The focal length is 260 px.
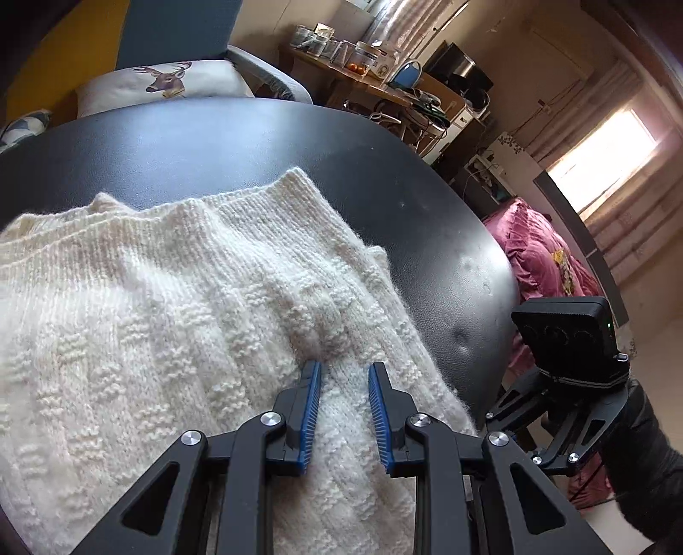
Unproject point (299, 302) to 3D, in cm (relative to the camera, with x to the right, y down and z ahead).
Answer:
(-2.1, 0.3, 13.0)

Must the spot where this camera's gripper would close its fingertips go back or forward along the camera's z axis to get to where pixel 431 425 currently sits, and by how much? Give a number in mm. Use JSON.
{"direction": "back", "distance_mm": 56}

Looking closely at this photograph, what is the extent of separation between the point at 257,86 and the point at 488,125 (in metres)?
2.410

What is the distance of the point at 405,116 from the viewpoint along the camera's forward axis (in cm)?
121.5

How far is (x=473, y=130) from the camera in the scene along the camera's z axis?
1886 millimetres

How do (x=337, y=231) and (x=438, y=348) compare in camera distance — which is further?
(x=438, y=348)

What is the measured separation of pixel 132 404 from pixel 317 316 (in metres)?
0.098

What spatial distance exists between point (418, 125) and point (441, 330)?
154.2 centimetres

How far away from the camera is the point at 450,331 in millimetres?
247

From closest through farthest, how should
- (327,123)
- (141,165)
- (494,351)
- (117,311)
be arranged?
(117,311), (141,165), (494,351), (327,123)

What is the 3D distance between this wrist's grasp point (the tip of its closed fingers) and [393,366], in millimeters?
31

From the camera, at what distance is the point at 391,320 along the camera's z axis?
160 mm

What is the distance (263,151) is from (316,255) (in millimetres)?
177

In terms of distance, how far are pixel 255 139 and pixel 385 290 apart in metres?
0.239

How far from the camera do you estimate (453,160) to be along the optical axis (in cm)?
210.3

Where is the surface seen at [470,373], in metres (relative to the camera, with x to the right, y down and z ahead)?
(0.129, 0.076, 0.233)

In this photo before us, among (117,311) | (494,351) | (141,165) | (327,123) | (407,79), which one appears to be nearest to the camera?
(117,311)

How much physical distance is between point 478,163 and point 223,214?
2.610 metres

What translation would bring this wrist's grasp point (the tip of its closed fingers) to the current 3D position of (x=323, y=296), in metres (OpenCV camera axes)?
(-0.010, -0.036, 0.011)

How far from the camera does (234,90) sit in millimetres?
488

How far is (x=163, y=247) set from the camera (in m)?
0.119

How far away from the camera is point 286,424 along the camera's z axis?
76 mm

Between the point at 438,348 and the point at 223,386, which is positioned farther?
the point at 438,348

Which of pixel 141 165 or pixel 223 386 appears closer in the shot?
pixel 223 386

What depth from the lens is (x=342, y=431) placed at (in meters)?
0.110

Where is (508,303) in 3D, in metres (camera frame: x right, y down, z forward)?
(0.272, 0.010, 0.364)

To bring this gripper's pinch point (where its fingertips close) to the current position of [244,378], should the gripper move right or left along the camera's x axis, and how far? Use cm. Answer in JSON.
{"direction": "left", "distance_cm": 4.1}
